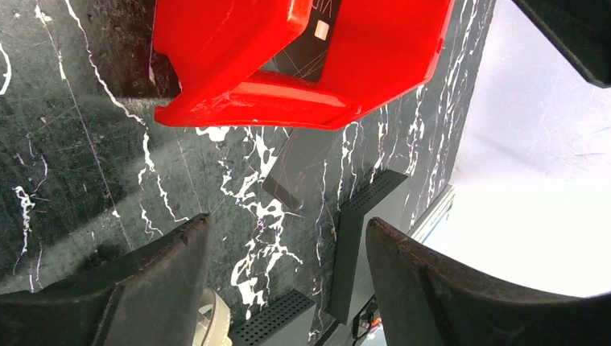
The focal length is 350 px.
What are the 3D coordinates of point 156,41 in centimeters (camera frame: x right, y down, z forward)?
(-5.7, -5.0, 13.2)

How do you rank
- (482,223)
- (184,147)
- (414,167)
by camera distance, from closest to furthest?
(184,147) < (414,167) < (482,223)

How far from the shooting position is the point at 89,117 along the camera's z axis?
0.427 ft

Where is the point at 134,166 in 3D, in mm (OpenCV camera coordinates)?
(-76, -3, 152)

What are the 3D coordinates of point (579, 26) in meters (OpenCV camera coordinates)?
(0.101, -0.054, 0.132)

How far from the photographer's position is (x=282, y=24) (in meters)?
0.09

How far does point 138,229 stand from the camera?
0.16 meters

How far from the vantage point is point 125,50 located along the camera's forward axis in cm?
13.3

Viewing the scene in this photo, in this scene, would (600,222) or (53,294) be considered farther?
(600,222)

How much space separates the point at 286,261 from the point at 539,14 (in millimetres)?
230

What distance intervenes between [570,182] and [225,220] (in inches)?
25.01

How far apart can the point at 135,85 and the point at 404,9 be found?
0.453 feet

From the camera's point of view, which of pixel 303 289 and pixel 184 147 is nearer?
pixel 184 147

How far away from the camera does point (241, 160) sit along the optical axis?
20.6 cm

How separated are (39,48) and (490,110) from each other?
0.66 m

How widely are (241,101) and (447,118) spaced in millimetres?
471

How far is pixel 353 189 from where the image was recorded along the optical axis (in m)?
0.35

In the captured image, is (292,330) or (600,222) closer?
(292,330)

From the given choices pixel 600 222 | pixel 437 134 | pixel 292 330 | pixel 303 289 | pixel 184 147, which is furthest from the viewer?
pixel 600 222

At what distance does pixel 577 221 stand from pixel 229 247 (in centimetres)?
67.0

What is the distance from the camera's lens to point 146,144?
0.501 ft

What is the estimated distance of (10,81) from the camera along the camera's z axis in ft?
0.35

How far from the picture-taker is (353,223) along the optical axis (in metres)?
0.33
